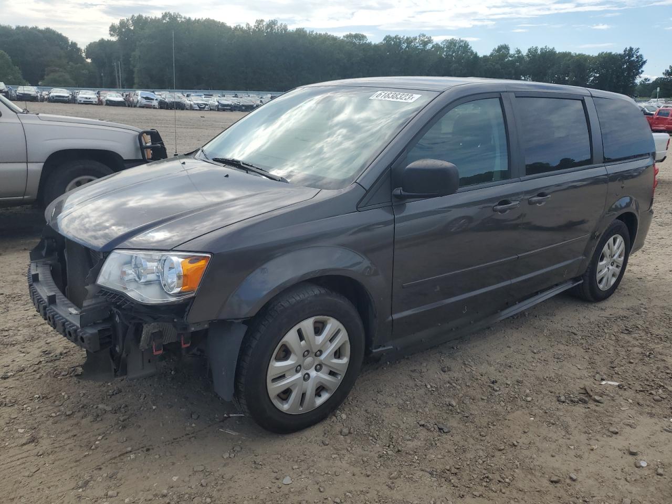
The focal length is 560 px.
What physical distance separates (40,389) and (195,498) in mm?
1355

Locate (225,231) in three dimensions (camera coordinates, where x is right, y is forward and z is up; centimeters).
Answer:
(-51, 259, 10)

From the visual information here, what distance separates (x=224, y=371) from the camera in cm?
264

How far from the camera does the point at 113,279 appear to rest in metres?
2.57

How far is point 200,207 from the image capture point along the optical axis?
2850 millimetres

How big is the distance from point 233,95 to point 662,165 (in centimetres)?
5750

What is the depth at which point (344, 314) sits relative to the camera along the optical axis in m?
2.93

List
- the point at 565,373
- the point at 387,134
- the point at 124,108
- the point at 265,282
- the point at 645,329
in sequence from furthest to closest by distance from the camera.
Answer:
1. the point at 124,108
2. the point at 645,329
3. the point at 565,373
4. the point at 387,134
5. the point at 265,282

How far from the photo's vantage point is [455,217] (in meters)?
3.38

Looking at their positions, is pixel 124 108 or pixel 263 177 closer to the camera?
pixel 263 177

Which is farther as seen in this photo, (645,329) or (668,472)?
(645,329)

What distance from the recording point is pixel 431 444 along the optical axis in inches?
116

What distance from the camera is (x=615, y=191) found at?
468 centimetres

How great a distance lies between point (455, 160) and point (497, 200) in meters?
0.42

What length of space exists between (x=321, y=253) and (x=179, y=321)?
0.76 meters

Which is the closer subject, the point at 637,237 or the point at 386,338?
the point at 386,338

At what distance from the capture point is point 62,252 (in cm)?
325

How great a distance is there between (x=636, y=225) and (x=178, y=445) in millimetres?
4402

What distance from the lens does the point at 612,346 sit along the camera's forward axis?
4234mm

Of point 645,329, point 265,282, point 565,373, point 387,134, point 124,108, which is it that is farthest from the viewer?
point 124,108

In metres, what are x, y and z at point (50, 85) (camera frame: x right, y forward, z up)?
(-38.92, 76.62, 22.70)

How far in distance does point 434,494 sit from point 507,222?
186cm

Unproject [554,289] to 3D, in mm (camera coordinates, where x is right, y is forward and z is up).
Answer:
(1765, 4543, -303)
